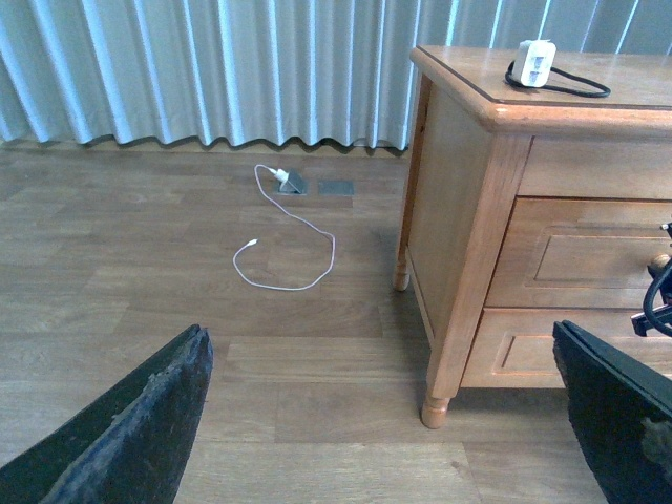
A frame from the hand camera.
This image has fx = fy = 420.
How far does the camera sit from the wooden floor seen at (126, 273)? Measure in m. Leave out the unit.
Answer: 1.020
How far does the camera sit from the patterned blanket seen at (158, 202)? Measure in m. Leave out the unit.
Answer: Not in this picture
